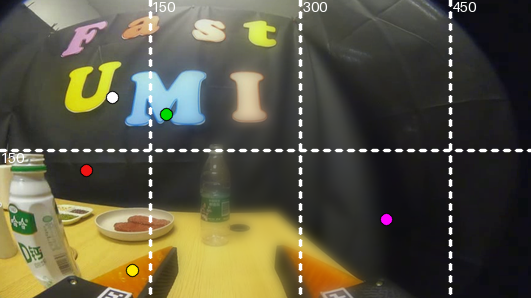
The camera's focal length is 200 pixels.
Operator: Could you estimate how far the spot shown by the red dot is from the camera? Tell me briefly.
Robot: Roughly 62.7 centimetres.
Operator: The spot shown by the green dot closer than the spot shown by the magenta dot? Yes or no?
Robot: no
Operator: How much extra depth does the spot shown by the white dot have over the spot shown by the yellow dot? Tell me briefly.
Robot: By about 62.6 centimetres.
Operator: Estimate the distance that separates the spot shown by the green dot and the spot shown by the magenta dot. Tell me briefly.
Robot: Roughly 94.6 centimetres.
